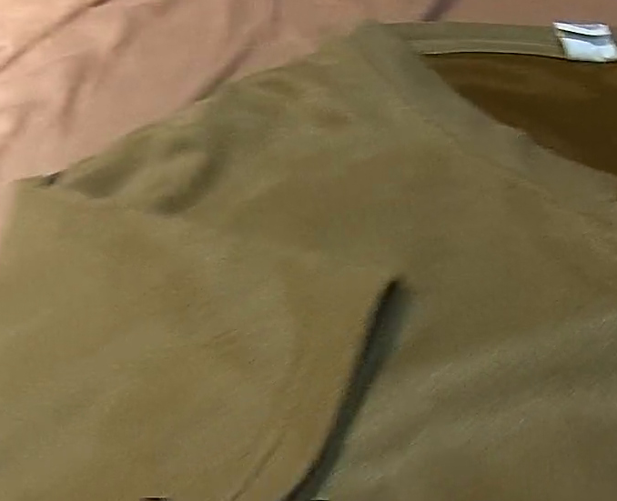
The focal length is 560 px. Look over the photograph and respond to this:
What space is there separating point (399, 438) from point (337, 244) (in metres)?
0.072

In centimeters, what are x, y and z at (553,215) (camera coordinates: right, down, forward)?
(8.2, -1.5, 18.2)

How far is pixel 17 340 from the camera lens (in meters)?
0.213

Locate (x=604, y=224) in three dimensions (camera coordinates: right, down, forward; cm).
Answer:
(9.9, -1.3, 17.5)

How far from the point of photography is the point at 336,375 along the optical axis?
6.38 inches

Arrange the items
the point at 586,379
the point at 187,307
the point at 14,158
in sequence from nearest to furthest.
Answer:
the point at 586,379
the point at 187,307
the point at 14,158

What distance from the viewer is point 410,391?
0.156m

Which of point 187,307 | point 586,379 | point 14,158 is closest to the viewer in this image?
point 586,379

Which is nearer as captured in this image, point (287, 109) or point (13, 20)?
point (287, 109)

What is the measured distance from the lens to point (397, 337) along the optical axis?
16.8cm

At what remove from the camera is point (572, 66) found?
22.5cm

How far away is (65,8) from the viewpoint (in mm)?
477

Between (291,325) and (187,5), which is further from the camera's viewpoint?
(187,5)

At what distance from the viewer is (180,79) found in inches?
14.33

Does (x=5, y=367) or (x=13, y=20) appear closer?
(x=5, y=367)

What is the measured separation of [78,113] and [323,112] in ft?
0.747

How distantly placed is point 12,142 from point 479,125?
339mm

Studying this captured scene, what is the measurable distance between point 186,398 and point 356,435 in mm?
56

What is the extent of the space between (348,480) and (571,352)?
7.2 centimetres

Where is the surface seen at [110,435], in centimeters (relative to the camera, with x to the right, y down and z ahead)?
(-6.4, 5.9, 17.2)

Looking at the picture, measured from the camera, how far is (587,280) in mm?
163

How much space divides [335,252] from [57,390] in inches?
4.35

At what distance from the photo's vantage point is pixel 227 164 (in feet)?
0.762
